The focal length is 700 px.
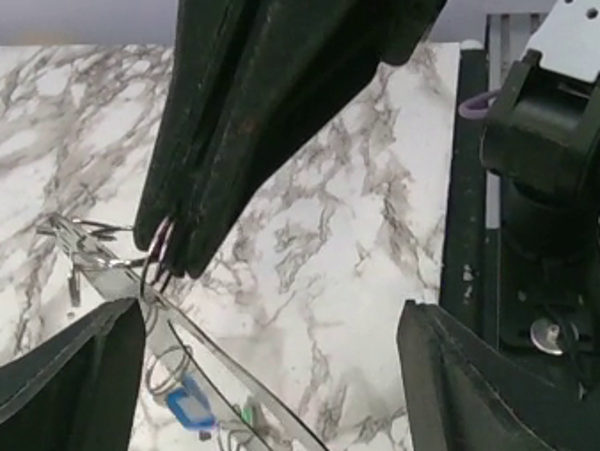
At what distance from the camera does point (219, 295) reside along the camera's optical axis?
1.723ft

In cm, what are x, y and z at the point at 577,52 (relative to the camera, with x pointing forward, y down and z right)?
(40.2, -10.0, 16.1)

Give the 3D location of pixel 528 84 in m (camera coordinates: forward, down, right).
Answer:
(0.414, -0.084, 0.136)

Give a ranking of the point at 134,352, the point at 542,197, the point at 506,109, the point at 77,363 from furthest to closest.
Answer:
the point at 542,197 > the point at 506,109 > the point at 134,352 > the point at 77,363

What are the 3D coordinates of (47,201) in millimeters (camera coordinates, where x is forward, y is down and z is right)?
(625, -21, -227)

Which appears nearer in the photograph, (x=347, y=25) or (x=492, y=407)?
(x=492, y=407)

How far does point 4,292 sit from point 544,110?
42.7 cm

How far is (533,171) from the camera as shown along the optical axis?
41.5 centimetres

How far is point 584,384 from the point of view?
1.414 ft

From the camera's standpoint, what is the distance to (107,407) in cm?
12.3

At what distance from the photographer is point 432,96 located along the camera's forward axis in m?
0.658

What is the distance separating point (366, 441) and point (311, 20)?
1.132 ft

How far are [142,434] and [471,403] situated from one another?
39.7 cm

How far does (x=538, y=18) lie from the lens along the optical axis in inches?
28.35

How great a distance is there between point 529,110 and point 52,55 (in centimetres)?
59.0

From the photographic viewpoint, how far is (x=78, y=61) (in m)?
0.785

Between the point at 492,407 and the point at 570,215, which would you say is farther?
the point at 570,215

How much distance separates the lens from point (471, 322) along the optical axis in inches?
18.99

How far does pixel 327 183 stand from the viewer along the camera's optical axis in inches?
23.39

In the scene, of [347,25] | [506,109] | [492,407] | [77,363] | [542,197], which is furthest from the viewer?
[542,197]

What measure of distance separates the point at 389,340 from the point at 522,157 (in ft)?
0.503

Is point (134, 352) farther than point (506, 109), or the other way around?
point (506, 109)
